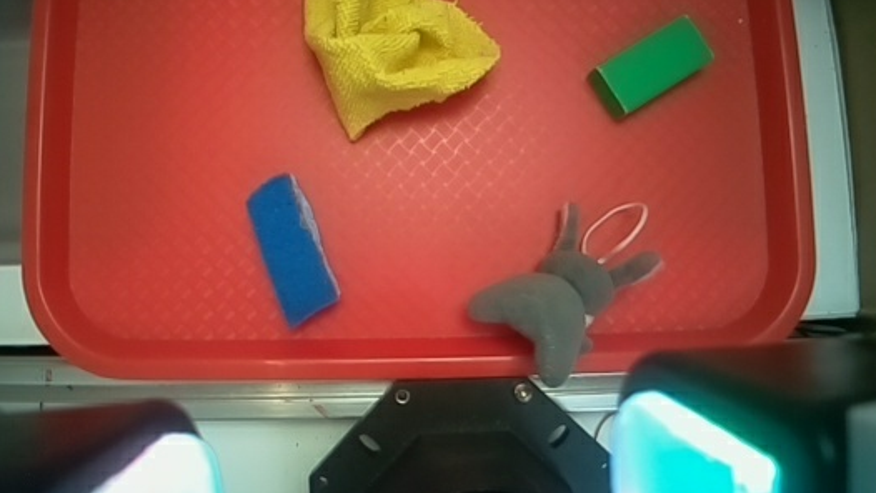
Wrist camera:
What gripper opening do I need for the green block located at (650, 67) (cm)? 3.0 centimeters
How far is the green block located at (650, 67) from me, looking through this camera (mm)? 286 millimeters
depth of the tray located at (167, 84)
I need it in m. 0.299 meters
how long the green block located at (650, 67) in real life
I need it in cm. 6.5 centimeters
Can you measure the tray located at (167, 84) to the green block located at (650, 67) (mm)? 262 millimeters
